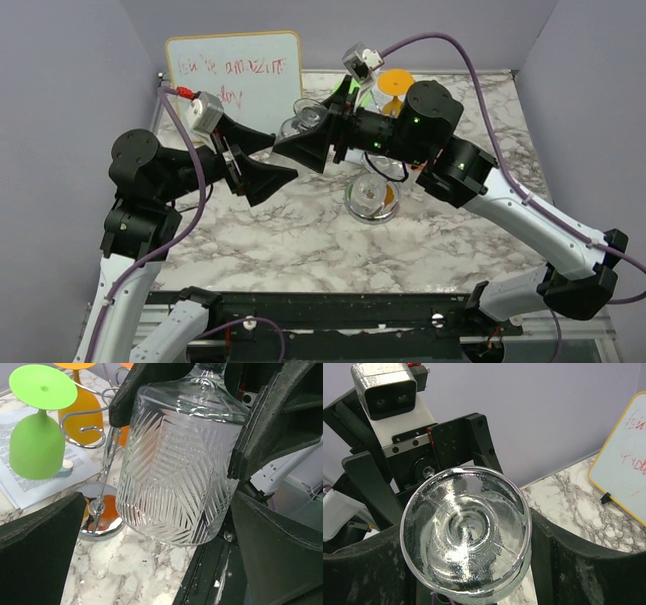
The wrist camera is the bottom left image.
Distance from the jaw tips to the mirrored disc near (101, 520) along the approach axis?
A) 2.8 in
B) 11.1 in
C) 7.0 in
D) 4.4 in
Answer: C
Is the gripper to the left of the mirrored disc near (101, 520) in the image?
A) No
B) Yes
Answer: A
